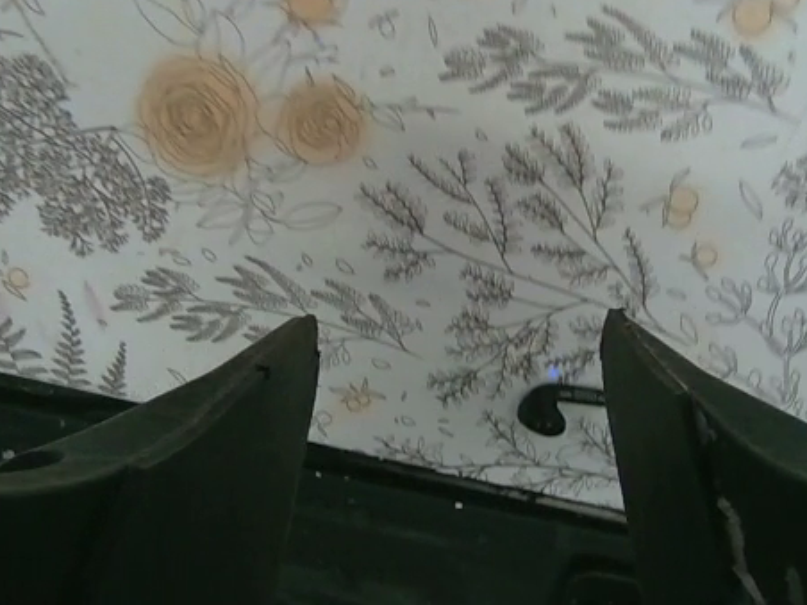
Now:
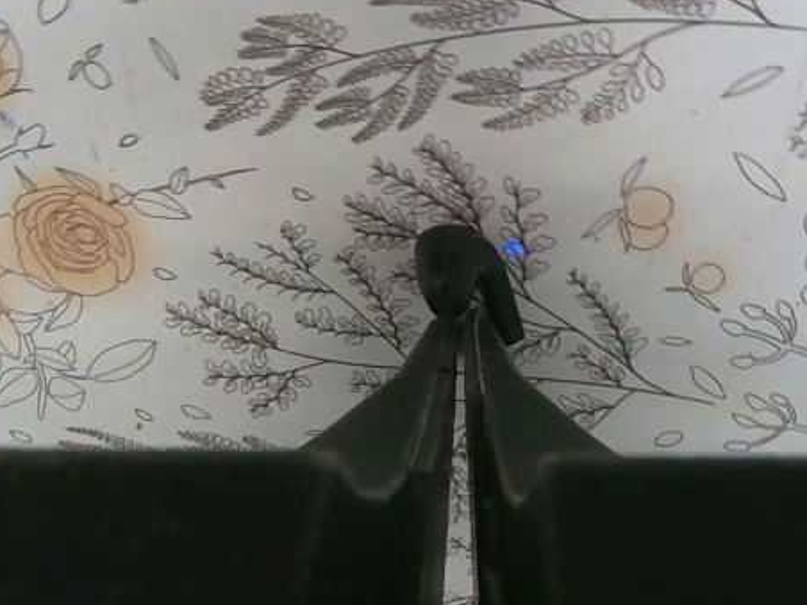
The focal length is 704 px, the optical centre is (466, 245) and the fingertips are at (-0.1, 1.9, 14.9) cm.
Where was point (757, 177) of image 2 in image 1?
[749, 199]
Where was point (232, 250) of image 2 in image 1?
[421, 159]
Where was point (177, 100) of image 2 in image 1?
[429, 57]
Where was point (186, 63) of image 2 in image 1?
[444, 37]
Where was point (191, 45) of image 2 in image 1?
[452, 28]
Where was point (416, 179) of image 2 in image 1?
[553, 145]
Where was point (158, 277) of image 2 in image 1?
[364, 164]
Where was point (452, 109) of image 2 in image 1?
[589, 109]
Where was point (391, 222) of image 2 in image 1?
[529, 168]
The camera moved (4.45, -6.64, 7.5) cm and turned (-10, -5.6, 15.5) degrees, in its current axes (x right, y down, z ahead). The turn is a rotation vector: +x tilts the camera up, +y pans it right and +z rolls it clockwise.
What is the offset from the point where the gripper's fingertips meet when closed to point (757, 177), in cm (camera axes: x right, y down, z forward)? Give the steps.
In image 1: (749, 199)
Lens distortion: small
With the camera's turn undone = (749, 199) rotated by (10, 5.6, -15.5) degrees = (802, -22)
Shift in y = -22 - 177 = -199 px
Pixels from centre = -22 - 245 = -267 px
Depth = (focal length * move down - pixels from centre * move ahead) / shift = (704 * (-6.64) - (-267) * 7.5) / (-199) = (-4674.56 - (-2002.5)) / (-199) = -2672.06 / (-199) = 13.4 cm
Right of the camera = (x - centre x) * depth / focal length = (757 - 466) * 13.4 / 704 = 5.5 cm
Down from the camera = (y - centre y) * depth / focal length = (177 - 245) * 13.4 / 704 = -1.3 cm
Offset = (right, down, depth) - fingertips = (5.5, -1.3, 13.4) - (-0.1, 1.9, 14.9) = (5.6, -3.2, -1.5) cm
Between the fingers? no
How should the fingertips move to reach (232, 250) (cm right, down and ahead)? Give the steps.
In image 1: (421, 159)
Lens distortion: small
With the camera's turn undone = (421, 159) rotated by (10, 5.6, -15.5) degrees = (450, 39)
Shift in x = 450 - 232 = 218 px
Pixels from centre = 450 - 466 = -16 px
Depth = (focal length * move right - pixels from centre * move ahead) / shift = (704 * 4.45 - (-16) * 7.5) / 218 = (3132.8 - (-120)) / 218 = 3252.8 / 218 = 14.9 cm
Right of the camera = (x - centre x) * depth / focal length = (232 - 466) * 14.9 / 704 = -5.0 cm
Down from the camera = (y - centre y) * depth / focal length = (250 - 245) * 14.9 / 704 = 0.1 cm
Offset = (right, down, depth) - fingertips = (-5.0, 0.1, 14.9) - (-0.1, 1.9, 14.9) = (-4.9, -1.8, 0.0) cm
Between the fingers? maybe
